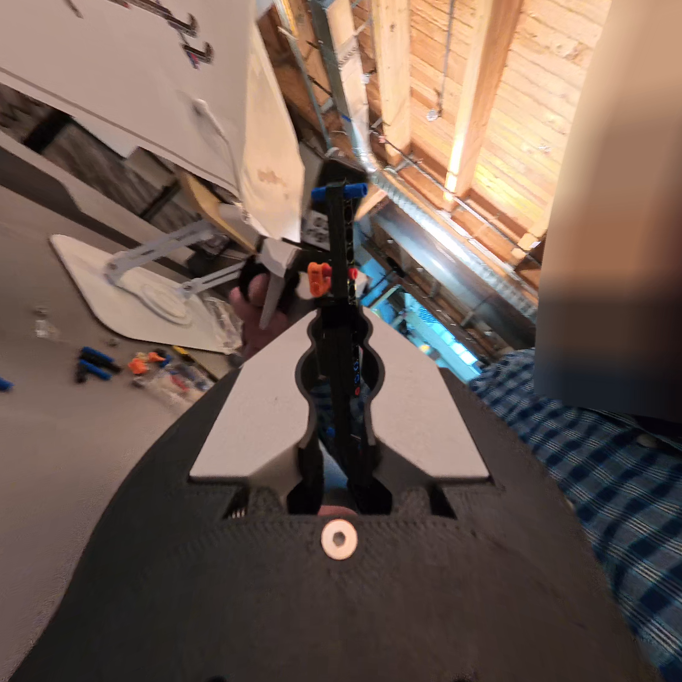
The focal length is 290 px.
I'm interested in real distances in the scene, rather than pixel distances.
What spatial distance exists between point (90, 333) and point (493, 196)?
4.768 meters

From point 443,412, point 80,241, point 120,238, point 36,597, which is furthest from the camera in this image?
point 120,238

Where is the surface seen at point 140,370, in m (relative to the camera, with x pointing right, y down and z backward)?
(-0.192, 0.028, -0.274)

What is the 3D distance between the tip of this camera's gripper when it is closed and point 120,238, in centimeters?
50.0

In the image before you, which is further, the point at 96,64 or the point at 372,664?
the point at 96,64

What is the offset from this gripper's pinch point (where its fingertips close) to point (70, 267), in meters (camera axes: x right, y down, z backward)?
(-0.288, -0.063, -0.153)

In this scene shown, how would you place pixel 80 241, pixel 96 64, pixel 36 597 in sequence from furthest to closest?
pixel 80 241
pixel 96 64
pixel 36 597

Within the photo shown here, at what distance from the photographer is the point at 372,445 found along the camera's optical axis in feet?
0.230

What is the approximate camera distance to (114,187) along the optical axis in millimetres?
2925

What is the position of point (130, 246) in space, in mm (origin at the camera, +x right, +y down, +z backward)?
(-347, -155, -471)

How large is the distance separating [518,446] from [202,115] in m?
0.319

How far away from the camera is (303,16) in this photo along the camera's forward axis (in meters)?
3.409

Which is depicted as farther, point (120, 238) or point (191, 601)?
point (120, 238)

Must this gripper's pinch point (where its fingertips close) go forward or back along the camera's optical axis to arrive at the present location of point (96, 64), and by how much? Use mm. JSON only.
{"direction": "forward", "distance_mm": 34}

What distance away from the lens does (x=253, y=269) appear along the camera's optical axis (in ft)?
0.686

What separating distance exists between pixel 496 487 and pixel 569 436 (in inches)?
10.44

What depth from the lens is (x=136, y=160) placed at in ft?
13.573

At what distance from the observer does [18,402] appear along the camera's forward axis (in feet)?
0.588

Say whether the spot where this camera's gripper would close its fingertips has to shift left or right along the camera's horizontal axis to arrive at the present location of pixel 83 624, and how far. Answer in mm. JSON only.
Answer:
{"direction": "left", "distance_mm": 39}

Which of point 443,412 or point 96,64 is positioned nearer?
point 443,412

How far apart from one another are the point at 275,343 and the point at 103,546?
0.222ft

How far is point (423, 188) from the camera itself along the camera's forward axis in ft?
15.326

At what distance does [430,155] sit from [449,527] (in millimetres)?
5319

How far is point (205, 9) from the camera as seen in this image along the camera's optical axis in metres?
0.239

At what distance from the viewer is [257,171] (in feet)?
1.139

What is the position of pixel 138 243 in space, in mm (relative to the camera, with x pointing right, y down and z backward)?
(-358, -172, -507)

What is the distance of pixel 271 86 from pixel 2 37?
29.7 cm
